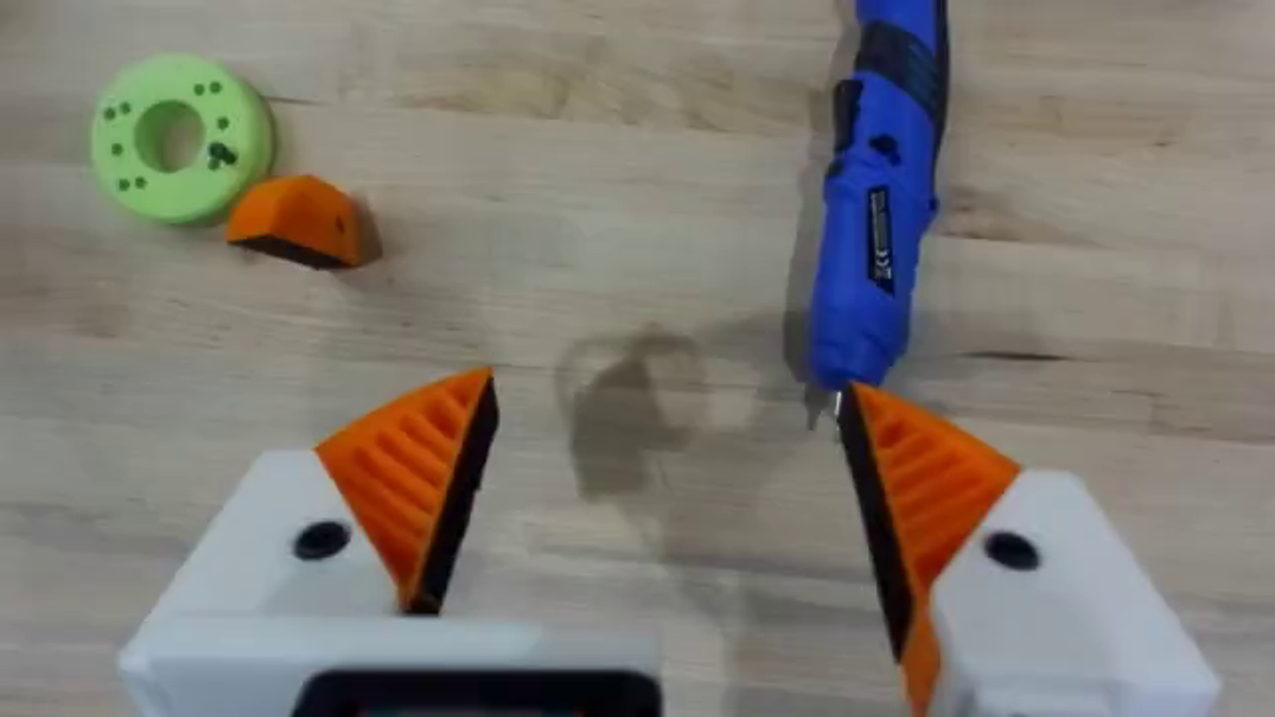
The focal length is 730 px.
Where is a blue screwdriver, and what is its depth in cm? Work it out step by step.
Location: (891, 98)
Edges: (826, 189), (937, 201)
Size in pixels = √((937 - 826)² + (201 - 189)²) = 112 px
Physical size ≈ 5.3 cm
Depth = focal length × physical size / size in pixels = 730 × 5.3 / 112 = 34.5 cm
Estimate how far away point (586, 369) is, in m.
0.383
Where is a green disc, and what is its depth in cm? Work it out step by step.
Location: (174, 86)
Edges: (92, 138), (271, 138)
Size in pixels = 271 - 92 = 179 px
Physical size ≈ 9.0 cm
Depth = focal length × physical size / size in pixels = 730 × 9.0 / 179 = 36.7 cm
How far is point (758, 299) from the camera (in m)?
0.380
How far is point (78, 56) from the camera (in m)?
0.398
